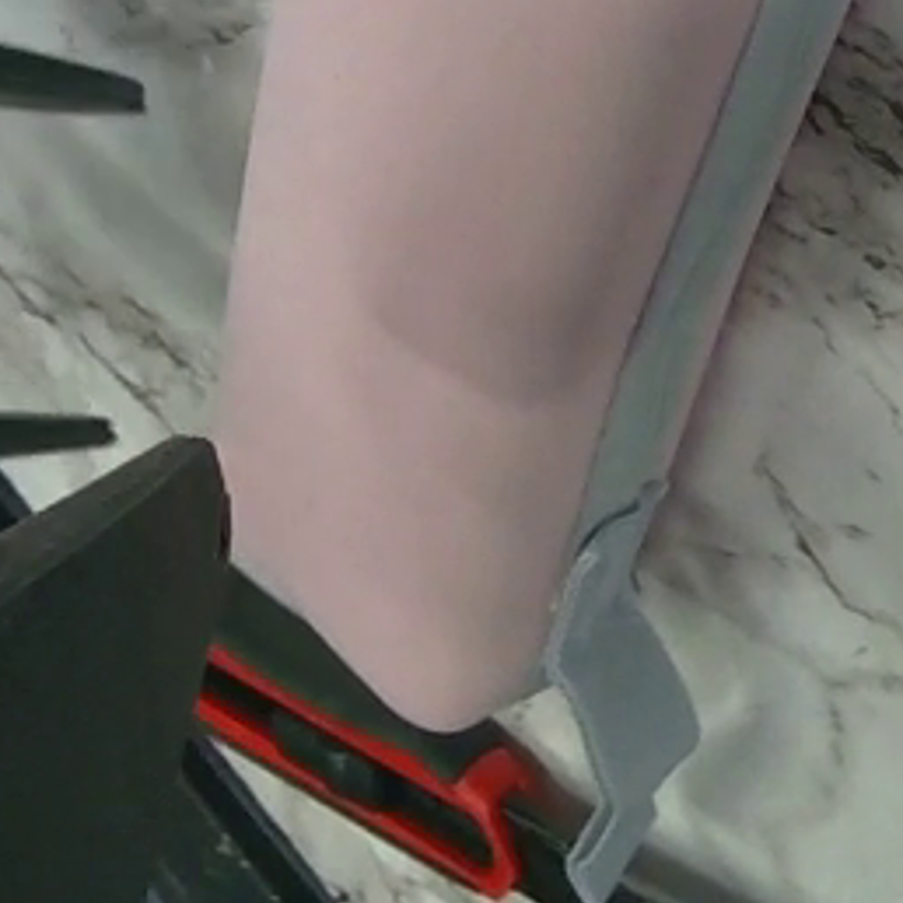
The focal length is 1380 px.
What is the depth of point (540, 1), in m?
0.15
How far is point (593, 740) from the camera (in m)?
0.20
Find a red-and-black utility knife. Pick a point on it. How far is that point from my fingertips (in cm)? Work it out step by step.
Where the fingertips would meet: at (600, 462), depth ≈ 14.9 cm
Red-and-black utility knife: at (474, 806), depth ≈ 25.9 cm
Ahead = object depth - fingertip depth = 25.9 - 14.9 = 11.0 cm
Right of the fingertips ≈ -2.8 cm
Down from the fingertips ≈ 8.0 cm
Straight-line distance = √(ahead² + right² + down²) = √(11.0² + (-2.8)² + 8.0²) = 13.9 cm
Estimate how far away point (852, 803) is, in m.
0.22
